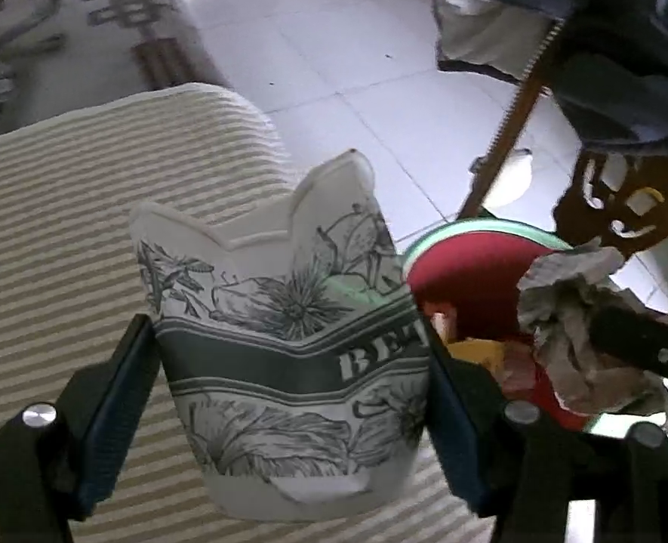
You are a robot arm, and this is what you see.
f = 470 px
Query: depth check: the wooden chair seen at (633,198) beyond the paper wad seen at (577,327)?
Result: Yes.
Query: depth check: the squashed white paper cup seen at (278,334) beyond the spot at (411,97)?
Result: No.
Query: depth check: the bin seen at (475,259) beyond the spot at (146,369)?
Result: Yes.
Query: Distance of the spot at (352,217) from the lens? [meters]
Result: Roughly 0.101 m from the viewpoint.
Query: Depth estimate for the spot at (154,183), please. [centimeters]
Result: Approximately 30.9 cm.
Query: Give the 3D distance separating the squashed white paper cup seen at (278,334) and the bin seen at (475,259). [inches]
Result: approx 16.2 in
